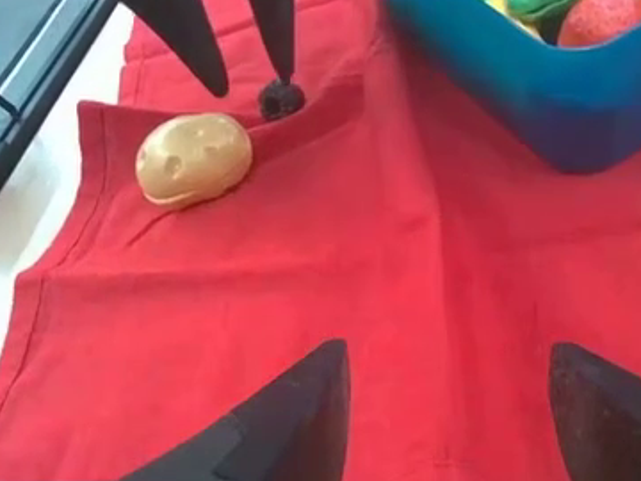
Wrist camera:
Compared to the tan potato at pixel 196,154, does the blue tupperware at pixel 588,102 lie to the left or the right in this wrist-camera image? Right.
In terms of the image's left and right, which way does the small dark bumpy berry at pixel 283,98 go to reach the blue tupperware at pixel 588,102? Right.
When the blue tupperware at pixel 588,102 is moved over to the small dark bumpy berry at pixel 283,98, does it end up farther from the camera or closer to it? Farther.
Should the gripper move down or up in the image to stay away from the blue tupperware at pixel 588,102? Down.
